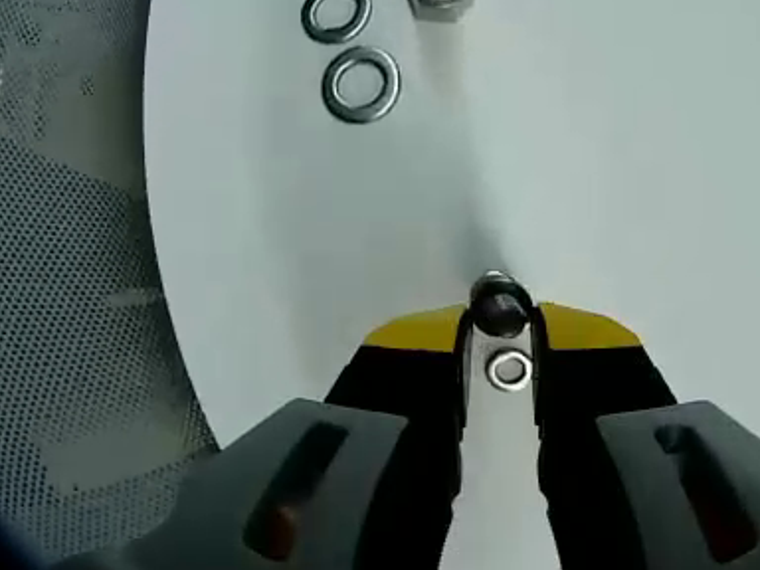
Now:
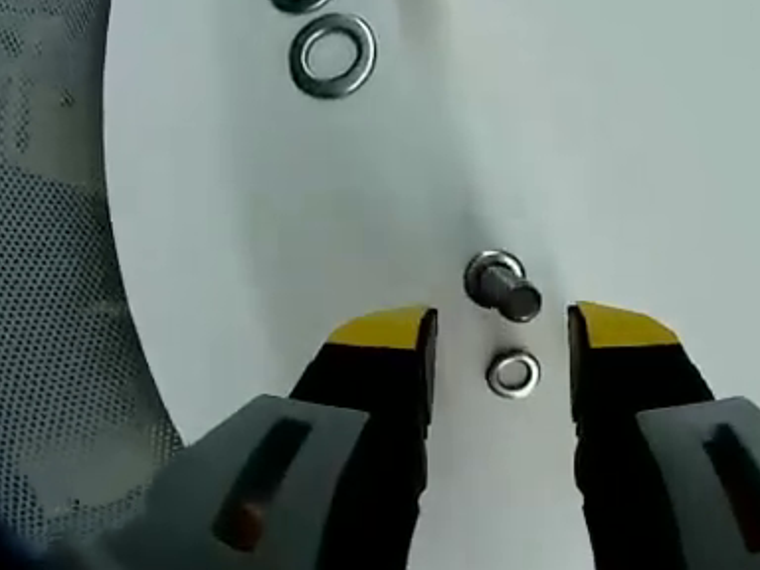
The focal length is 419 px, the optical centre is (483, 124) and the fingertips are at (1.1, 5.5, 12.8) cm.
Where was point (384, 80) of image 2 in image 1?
[408, 109]
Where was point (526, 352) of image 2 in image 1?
[520, 351]
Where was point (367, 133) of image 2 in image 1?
[389, 158]
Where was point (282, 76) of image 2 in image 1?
[314, 100]
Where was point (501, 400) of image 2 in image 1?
[499, 393]
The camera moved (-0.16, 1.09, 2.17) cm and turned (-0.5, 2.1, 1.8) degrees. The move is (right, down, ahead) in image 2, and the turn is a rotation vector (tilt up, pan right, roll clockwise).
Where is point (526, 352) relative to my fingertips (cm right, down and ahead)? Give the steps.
Match in image 1: (520, 351)
Lens distortion: too large to triangulate
Depth ~ 13.9 cm
Right of the camera ~ 1.6 cm
Down from the camera ~ 8.5 cm
Offset = (right, down, depth) - fingertips = (1.6, 8.5, 13.9) - (1.1, 5.5, 12.8) = (0.5, 3.0, 1.1) cm
Would the fingertips close on that exact spot? no
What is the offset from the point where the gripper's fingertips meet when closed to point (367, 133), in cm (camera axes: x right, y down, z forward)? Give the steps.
Match in image 1: (389, 158)
Lens distortion: small
Without the rotation = (389, 158) rotated by (0.5, -2.1, -1.8) degrees = (374, 158)
Shift in y = 158 - 133 = 25 px
Pixels from centre = 158 - 124 = 34 px
Depth = (focal length * move down - pixels from centre * move ahead) / shift = (419 * 1.09 - 34 * 2.17) / 25 = (456.71 - 73.78) / 25 = 382.93 / 25 = 15.3 cm
Right of the camera ~ -4.4 cm
Down from the camera ~ 0.3 cm
Offset = (right, down, depth) - fingertips = (-4.4, 0.3, 15.3) - (1.1, 5.5, 12.8) = (-5.5, -5.2, 2.5) cm
Would the fingertips close on that exact spot? no
